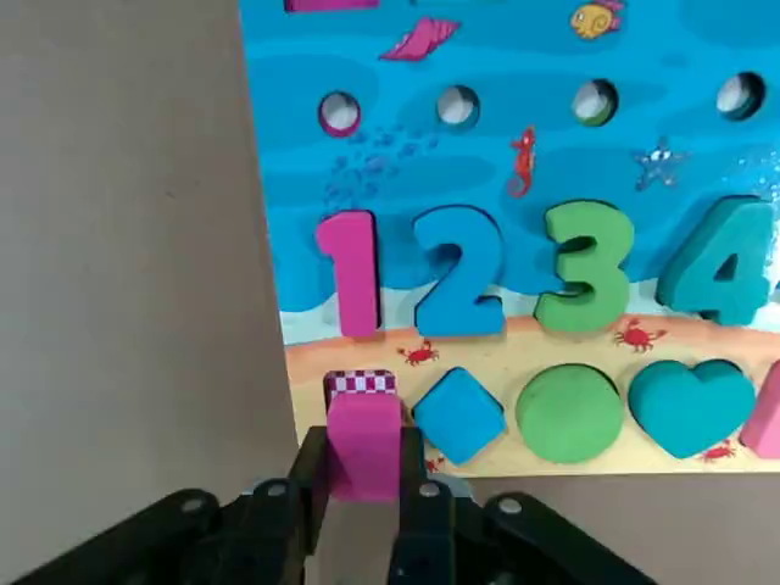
Q: width of the teal heart at (689, 408)?
[1] 5.2 inches [2] 1.3 inches [3] 0.7 inches [4] 2.6 inches
A: [2] 1.3 inches
Q: Guess how far the teal heart at (689, 408) is from the lens.
[1] 10.9 inches [2] 5.8 inches
A: [2] 5.8 inches
Q: open gripper how much for the green circle at (569, 407)?
[1] 1.9 inches [2] 1.3 inches [3] 2.8 inches [4] 0.8 inches
A: [2] 1.3 inches
Q: Determine the physical width of the blue diamond at (458, 417).
[1] 2.1 inches [2] 1.0 inches [3] 4.4 inches
A: [2] 1.0 inches
Q: what is distance between the green circle at (569, 407) and the pink block at (363, 421)
[1] 6.7 inches [2] 2.6 inches [3] 1.6 inches [4] 4.2 inches
A: [2] 2.6 inches
